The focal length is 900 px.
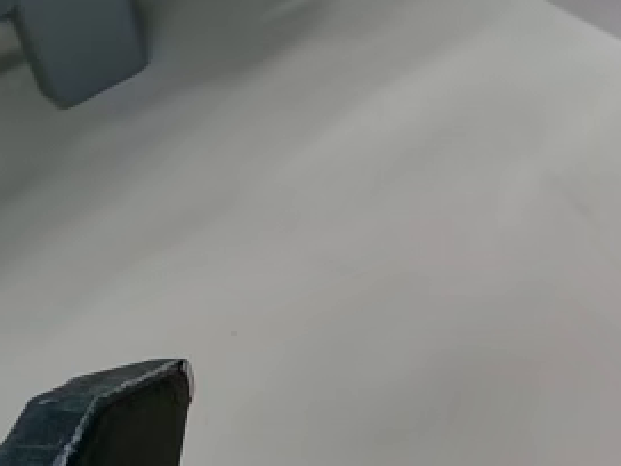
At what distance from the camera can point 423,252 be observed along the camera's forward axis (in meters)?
0.271

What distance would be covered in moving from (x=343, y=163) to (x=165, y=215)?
61 mm

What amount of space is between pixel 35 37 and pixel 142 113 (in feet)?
0.141

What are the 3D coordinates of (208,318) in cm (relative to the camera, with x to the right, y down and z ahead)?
(-2.9, 2.5, 26.1)

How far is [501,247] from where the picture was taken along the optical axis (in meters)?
0.269

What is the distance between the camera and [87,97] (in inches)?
13.94

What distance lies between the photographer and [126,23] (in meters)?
0.354

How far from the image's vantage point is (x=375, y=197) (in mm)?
293

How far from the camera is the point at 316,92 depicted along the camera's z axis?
1.115 feet

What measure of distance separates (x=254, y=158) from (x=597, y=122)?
0.117 metres

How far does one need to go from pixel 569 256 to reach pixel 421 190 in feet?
0.180

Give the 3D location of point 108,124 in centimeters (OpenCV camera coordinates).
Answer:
(-7.2, -3.8, 34.2)

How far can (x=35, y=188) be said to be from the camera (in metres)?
0.319

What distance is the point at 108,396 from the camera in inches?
3.13

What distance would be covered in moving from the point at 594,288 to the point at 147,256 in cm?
13.5

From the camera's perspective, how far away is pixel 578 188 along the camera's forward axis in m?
0.284

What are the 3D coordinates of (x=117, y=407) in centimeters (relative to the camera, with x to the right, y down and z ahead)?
(-1.7, 1.5, 7.9)
